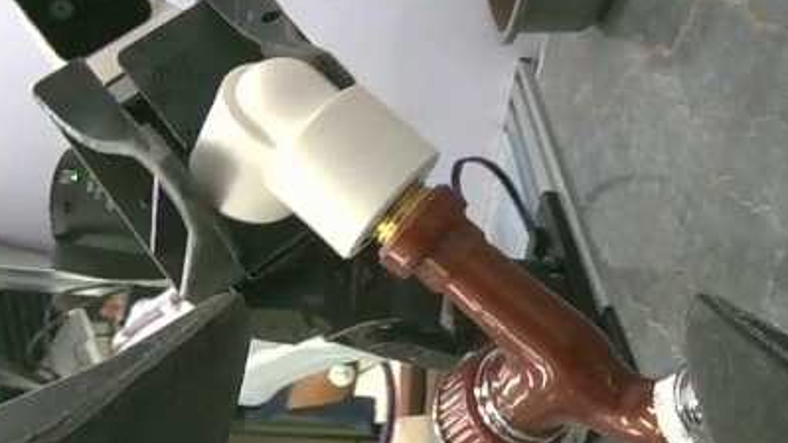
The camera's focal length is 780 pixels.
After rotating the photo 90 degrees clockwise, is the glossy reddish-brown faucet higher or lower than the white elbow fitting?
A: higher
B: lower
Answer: B
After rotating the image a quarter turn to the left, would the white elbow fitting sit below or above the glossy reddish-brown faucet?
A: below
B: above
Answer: A
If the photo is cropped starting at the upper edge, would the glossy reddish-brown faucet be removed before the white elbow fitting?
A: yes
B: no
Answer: B
